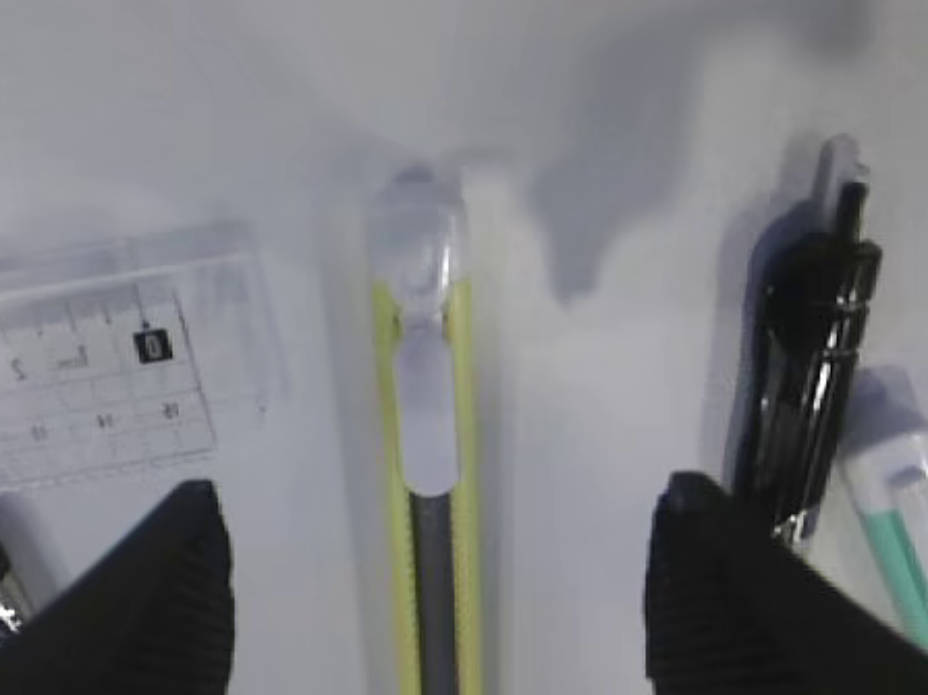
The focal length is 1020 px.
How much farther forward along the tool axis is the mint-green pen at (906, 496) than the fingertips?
Roughly 0.030 m ahead of the tips.
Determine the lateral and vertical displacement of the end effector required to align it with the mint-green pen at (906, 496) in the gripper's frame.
You'd move 0.074 m right and 0.022 m down.
